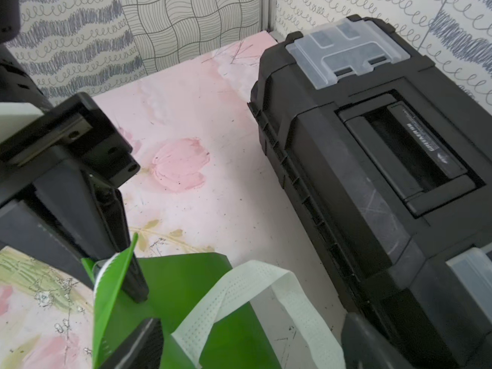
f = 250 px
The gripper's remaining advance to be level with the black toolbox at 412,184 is 0.137 meters.
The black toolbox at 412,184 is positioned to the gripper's right.
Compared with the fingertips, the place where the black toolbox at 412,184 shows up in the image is higher.
